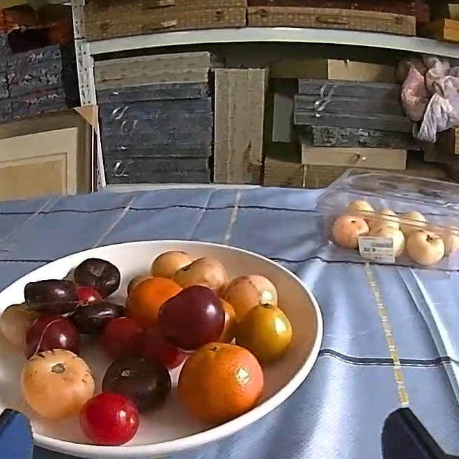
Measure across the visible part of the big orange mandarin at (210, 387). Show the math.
True size ≈ 5.0 cm
Edges: (182, 405), (256, 359)
Size in the image = √((256 - 182)² + (405 - 359)²) = 87 px
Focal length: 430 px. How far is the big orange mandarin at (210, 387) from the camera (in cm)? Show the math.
Depth = focal length · true size / size in the image = 430 · 5.0 / 87 = 24.7 cm
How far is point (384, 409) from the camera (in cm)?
25.9
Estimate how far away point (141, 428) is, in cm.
24.5
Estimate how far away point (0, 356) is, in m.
0.296
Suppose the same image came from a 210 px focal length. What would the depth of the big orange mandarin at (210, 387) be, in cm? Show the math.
Depth = focal length · true size / size in the image = 210 · 5.0 / 87 = 12.1 cm
